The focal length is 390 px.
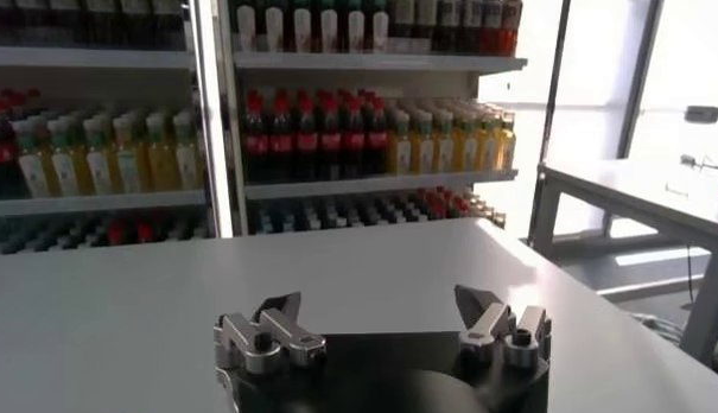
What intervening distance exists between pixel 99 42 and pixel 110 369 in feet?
3.119

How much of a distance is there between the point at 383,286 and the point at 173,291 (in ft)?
0.845

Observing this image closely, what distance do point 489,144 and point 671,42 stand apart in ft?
5.476

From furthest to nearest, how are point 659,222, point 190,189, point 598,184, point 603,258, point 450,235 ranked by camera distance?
point 603,258 > point 190,189 > point 598,184 > point 659,222 > point 450,235

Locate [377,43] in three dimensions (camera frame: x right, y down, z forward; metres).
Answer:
(0.056, -0.474, 1.132)

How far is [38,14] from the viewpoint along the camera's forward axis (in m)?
0.951

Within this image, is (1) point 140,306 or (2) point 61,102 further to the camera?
(2) point 61,102

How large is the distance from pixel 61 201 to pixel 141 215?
0.769 feet

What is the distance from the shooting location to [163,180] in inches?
43.15

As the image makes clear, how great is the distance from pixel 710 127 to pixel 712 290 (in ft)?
1.271

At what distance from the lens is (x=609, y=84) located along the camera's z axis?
6.818ft

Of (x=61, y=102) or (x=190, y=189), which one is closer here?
(x=190, y=189)

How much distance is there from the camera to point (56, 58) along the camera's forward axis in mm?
942

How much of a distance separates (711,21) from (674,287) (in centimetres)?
163.9

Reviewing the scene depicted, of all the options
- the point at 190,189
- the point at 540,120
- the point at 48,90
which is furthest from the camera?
the point at 540,120

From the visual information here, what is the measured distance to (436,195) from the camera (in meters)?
1.424

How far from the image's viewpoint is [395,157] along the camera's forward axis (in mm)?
1218

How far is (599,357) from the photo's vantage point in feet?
1.211

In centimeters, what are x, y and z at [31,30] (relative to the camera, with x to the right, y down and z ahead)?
(-77.9, -41.9, 94.7)

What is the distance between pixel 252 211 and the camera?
4.437 ft

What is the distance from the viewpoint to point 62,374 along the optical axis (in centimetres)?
34.7

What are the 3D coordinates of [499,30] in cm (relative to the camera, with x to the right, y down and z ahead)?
(44.1, -55.4, 120.9)

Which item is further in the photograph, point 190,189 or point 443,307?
point 190,189
